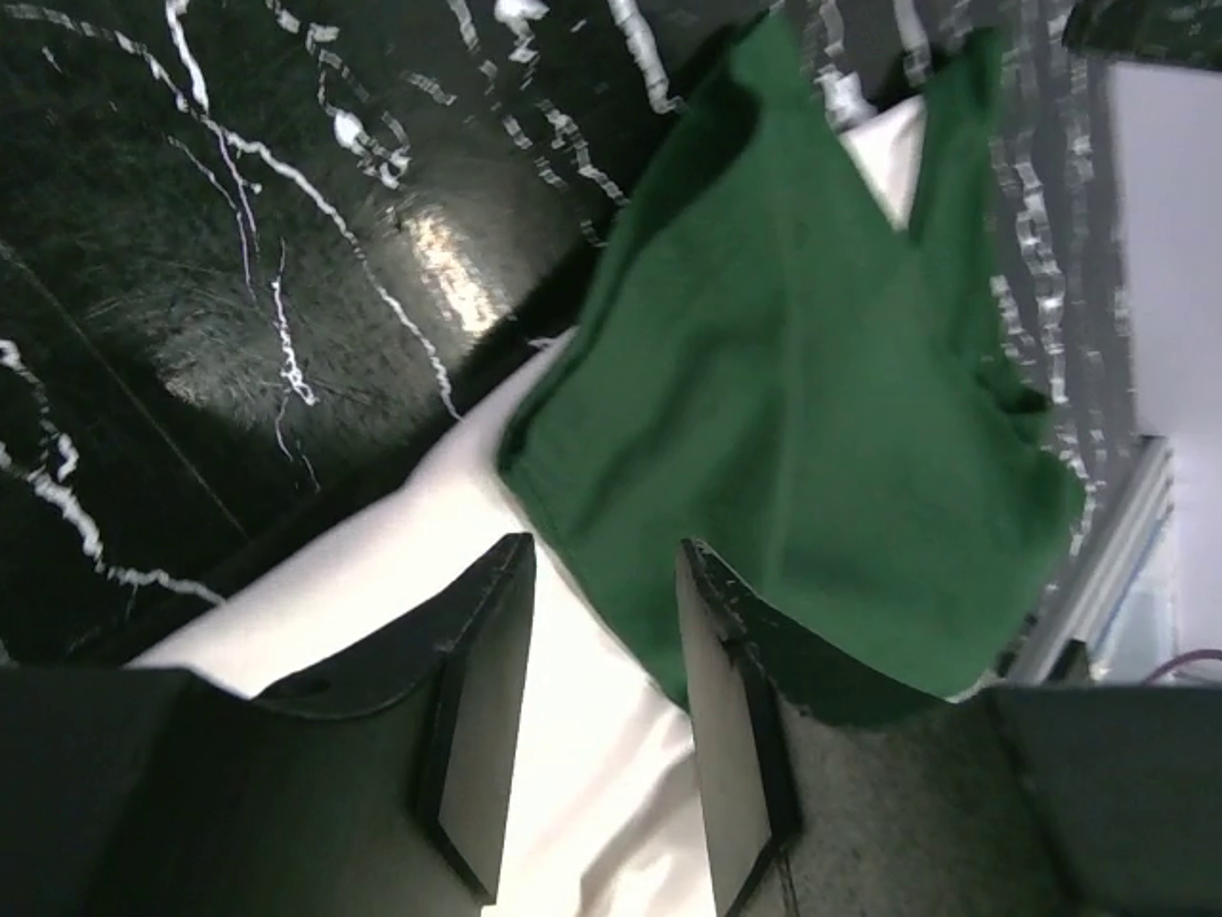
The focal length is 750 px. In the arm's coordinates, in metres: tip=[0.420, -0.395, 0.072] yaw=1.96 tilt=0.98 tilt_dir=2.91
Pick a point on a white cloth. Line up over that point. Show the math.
White cloth: pixel (604, 835)
Where the gripper would land: (469, 521)
Gap right in the picture ~ 0.053 m
Gap up in the picture ~ -0.113 m
Picture right, in the arm's axes = (cos(yaw), sin(yaw)) = (cos(1.96), sin(1.96)) = (-0.379, 0.925)
Picture up, in the arm's axes = (-sin(yaw), cos(yaw)) = (-0.925, -0.379)
Move = gap right * picture right + gap up * picture up = 0.053 * (-0.379, 0.925) + (-0.113) * (-0.925, -0.379) = (0.084, 0.092) m
Target = tip + move = (0.420, -0.395) + (0.084, 0.092) = (0.504, -0.303) m
Distance to move = sqrt(0.084**2 + 0.092**2) = 0.125 m
Lined up to begin with (within 0.02 m)? 0.125 >= 0.02, so no
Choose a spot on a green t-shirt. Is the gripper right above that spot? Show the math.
Green t-shirt: pixel (787, 390)
Where the gripper would land: (469, 521)
Gap right in the picture ~ 0.091 m
Gap up in the picture ~ 0.033 m
Picture right, in the arm's axes = (cos(yaw), sin(yaw)) = (cos(1.96), sin(1.96)) = (-0.379, 0.925)
Picture up, in the arm's axes = (-sin(yaw), cos(yaw)) = (-0.925, -0.379)
Move = gap right * picture right + gap up * picture up = 0.091 * (-0.379, 0.925) + 0.033 * (-0.925, -0.379) = (-0.065, 0.072) m
Target = tip + move = (0.420, -0.395) + (-0.065, 0.072) = (0.355, -0.323) m
Distance to move = sqrt((-0.065)**2 + 0.072**2) = 0.097 m
Lined up (within 0.02 m)? 0.097 >= 0.02, so no
